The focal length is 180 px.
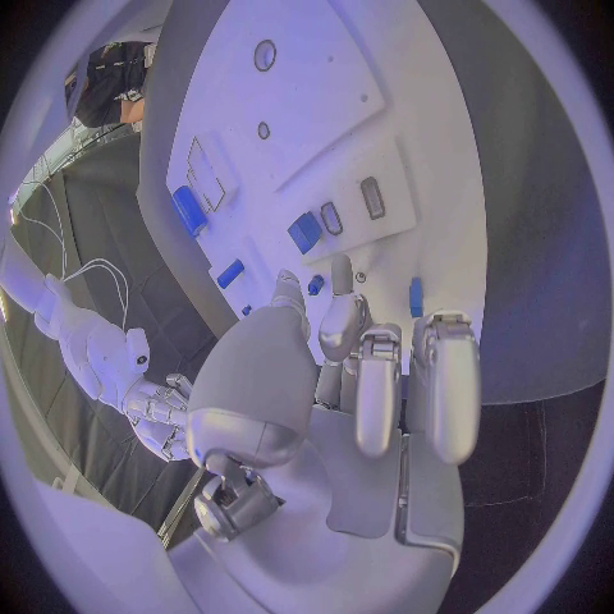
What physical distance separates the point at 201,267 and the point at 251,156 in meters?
0.28

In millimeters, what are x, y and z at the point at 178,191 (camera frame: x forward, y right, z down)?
(189, -194, -141)

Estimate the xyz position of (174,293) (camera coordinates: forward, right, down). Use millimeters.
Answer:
(841, -799, -79)

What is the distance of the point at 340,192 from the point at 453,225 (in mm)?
86

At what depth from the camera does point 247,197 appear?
167 millimetres

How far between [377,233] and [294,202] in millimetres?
75

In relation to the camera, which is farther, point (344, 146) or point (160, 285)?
point (160, 285)

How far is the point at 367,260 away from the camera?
14.4cm

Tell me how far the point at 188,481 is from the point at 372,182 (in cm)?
139.4

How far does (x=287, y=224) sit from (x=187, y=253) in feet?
1.08

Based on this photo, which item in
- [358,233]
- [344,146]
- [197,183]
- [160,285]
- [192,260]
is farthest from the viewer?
[160,285]

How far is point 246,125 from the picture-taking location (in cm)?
11.8

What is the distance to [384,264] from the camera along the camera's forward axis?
13.9 cm

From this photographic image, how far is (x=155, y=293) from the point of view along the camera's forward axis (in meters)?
0.74

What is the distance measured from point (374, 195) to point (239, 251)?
0.566ft

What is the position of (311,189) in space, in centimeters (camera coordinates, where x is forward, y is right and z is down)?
(12.9, 0.1, -7.9)

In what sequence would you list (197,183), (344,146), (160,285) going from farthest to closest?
1. (160,285)
2. (197,183)
3. (344,146)

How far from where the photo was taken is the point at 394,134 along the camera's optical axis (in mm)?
82

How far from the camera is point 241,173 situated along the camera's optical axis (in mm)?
153

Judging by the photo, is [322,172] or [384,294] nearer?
[322,172]

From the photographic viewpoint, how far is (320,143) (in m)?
0.10

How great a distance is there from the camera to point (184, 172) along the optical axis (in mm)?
194

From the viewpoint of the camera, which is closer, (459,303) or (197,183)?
(459,303)
